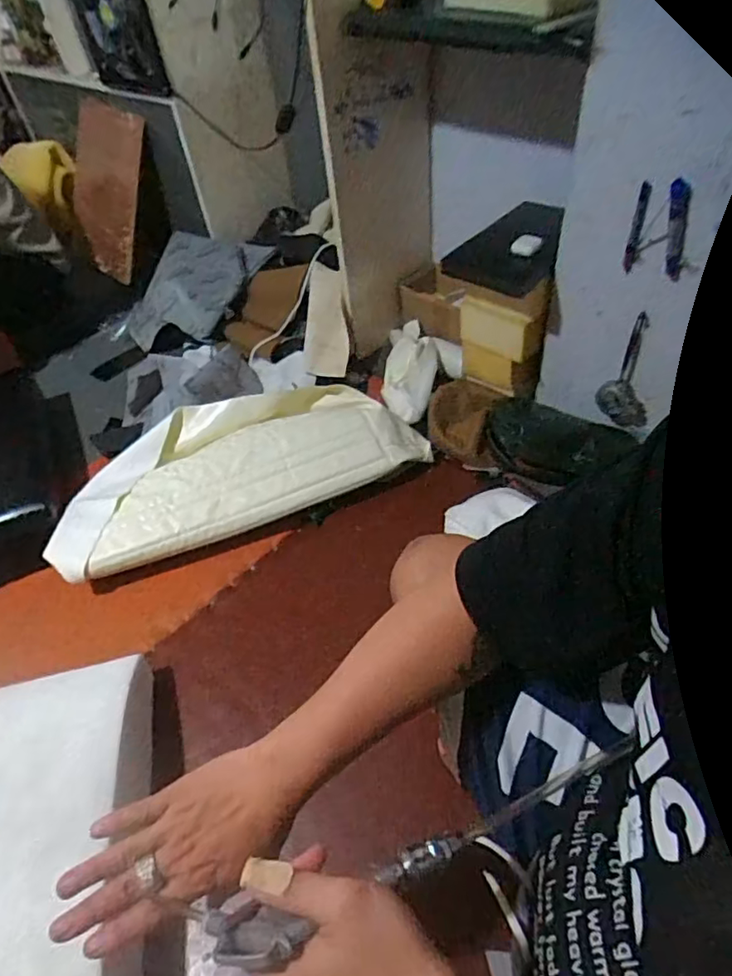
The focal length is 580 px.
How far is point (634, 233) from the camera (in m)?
0.921
